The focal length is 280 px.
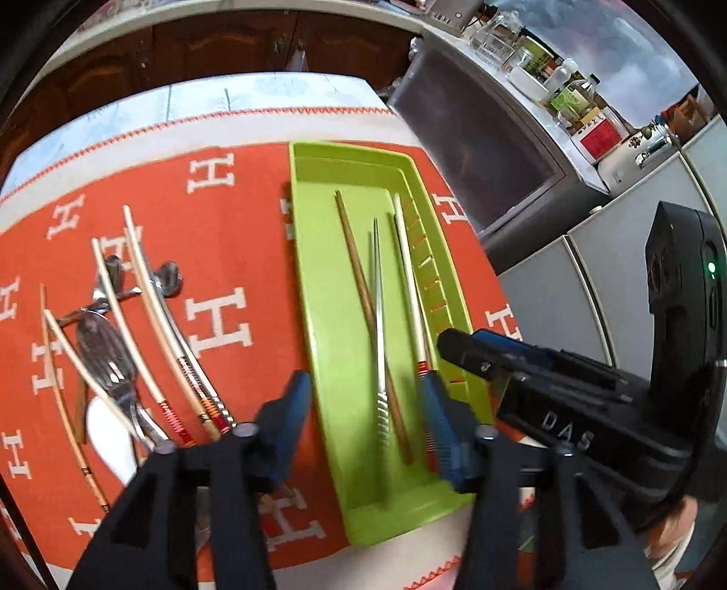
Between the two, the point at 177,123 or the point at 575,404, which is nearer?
the point at 575,404

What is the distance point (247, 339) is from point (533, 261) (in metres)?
0.59

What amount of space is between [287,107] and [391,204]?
0.20 m

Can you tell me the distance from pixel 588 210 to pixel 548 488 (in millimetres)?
611

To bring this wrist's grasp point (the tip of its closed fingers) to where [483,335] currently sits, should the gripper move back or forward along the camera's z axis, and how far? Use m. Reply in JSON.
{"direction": "forward", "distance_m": 0.038}

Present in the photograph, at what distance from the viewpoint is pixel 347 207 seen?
24.9 centimetres

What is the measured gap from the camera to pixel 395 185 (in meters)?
0.27

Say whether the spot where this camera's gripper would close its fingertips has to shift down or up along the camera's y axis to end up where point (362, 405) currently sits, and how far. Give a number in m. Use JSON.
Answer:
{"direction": "down", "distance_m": 0.036}

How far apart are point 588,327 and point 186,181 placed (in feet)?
2.25

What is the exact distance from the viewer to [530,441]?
23.7 cm

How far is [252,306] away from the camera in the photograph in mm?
194

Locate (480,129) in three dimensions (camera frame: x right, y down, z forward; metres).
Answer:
(0.281, -0.422, 0.518)

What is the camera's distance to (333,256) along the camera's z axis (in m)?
0.23

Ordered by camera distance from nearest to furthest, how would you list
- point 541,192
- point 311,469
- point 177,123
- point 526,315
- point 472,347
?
point 472,347
point 311,469
point 177,123
point 541,192
point 526,315

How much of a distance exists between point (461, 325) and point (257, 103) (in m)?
0.36

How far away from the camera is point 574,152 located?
40.3cm

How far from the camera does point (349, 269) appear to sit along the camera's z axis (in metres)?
0.23

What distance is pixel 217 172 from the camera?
21.9cm

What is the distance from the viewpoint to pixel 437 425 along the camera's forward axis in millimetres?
90

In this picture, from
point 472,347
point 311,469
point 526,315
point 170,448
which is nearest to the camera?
point 170,448

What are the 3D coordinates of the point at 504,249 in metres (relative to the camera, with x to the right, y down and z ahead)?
(0.344, -0.142, 0.604)

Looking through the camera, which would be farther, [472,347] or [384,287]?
[384,287]

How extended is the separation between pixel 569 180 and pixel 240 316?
568 mm

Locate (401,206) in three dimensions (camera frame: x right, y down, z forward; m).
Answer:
(0.038, -0.098, 0.256)

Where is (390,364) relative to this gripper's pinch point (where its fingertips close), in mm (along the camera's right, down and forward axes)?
(22, 9, 83)

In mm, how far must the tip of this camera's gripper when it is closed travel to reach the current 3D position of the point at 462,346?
59

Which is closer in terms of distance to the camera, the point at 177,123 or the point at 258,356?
the point at 258,356
